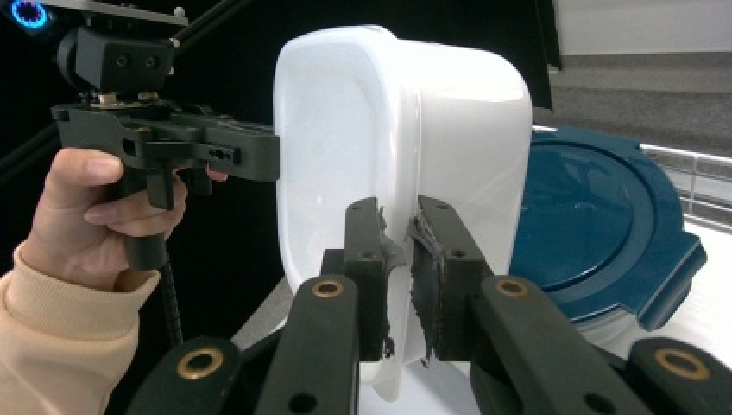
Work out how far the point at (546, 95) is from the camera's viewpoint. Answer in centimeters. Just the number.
141.5
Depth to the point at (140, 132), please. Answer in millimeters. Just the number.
185
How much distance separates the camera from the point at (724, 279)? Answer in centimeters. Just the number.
37.3
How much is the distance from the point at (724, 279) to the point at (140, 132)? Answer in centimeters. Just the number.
51.8
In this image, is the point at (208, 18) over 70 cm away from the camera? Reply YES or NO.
YES.
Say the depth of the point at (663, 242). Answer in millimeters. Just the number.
181
